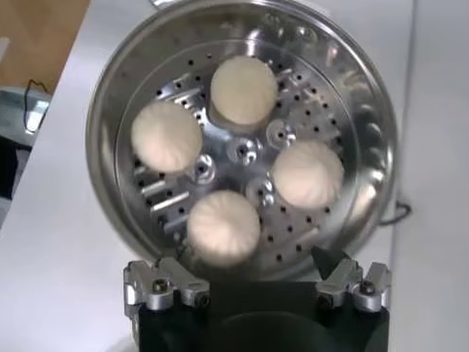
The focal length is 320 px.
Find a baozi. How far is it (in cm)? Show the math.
Location: (243, 88)
Edge pixels: (244, 55), (244, 125)
Apparent span = 125 - 55 = 70 px
Physical span ≈ 7.5 cm
Distance = focal length * physical span / apparent span = 320 * 7.5 / 70 = 34.3 cm
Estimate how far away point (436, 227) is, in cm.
51.5
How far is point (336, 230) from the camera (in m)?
0.345
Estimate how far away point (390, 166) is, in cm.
29.9
